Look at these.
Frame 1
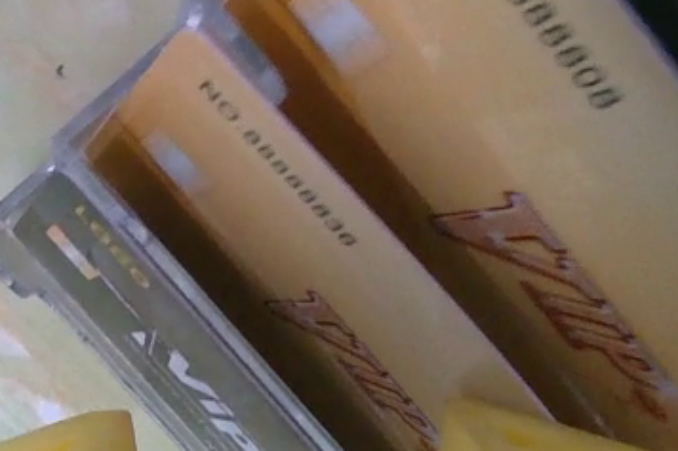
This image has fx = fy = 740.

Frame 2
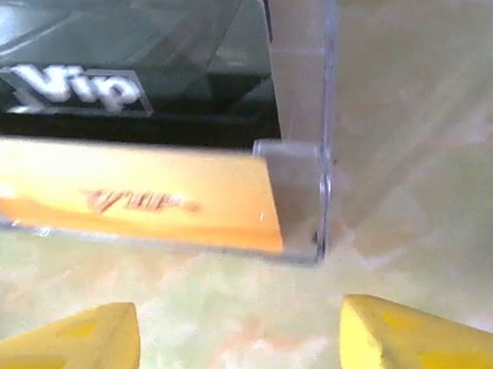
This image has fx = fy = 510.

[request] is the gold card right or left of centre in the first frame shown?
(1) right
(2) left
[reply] 1
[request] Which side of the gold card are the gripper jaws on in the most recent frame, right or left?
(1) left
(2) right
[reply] 2
